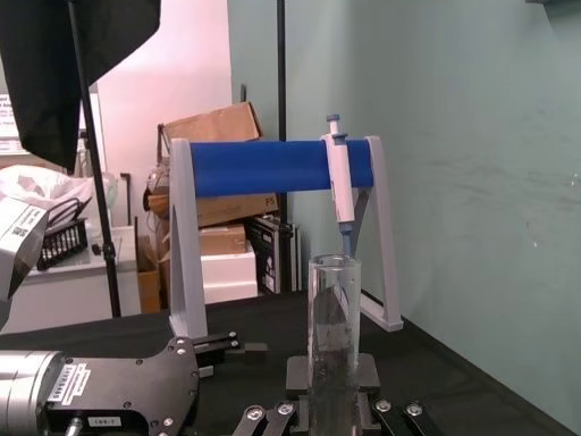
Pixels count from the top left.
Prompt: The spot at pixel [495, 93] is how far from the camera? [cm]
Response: 81.8 centimetres

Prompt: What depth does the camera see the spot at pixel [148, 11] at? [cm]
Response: 112.2 centimetres

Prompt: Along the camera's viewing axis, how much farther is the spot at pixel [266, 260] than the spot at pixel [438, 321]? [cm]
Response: 74.4 centimetres

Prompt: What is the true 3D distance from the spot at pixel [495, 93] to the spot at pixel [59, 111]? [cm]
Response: 94.7 centimetres

